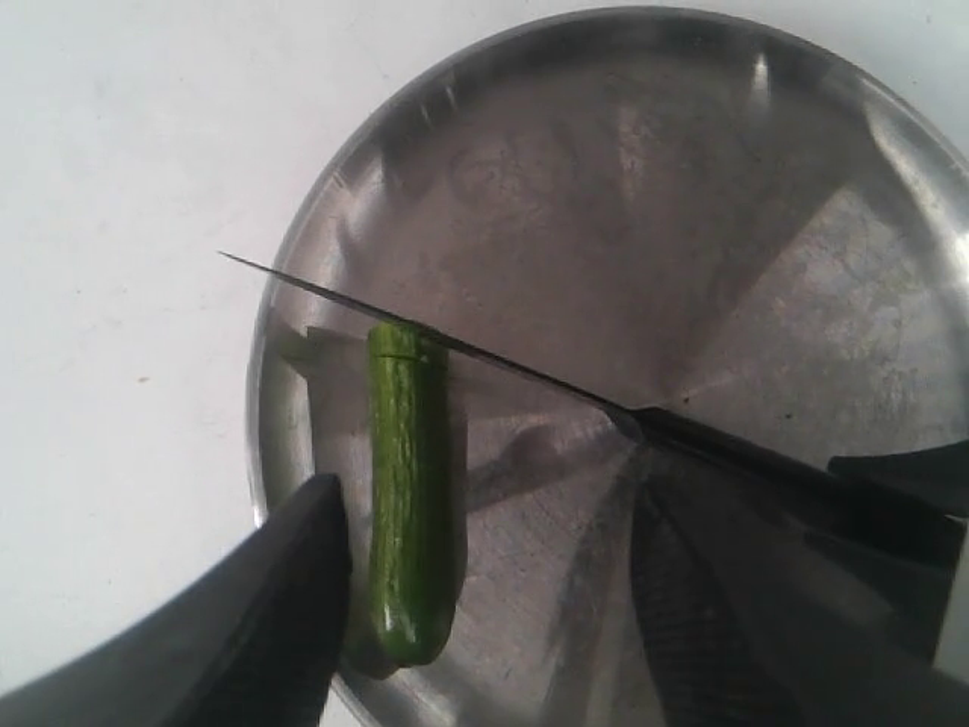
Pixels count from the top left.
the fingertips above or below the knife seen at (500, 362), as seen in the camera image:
below
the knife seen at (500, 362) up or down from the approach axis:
down
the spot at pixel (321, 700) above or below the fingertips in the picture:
below
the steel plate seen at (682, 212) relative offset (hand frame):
right 6.8cm / up 1.8cm / forward 15.9cm
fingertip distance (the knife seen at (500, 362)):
12.5cm
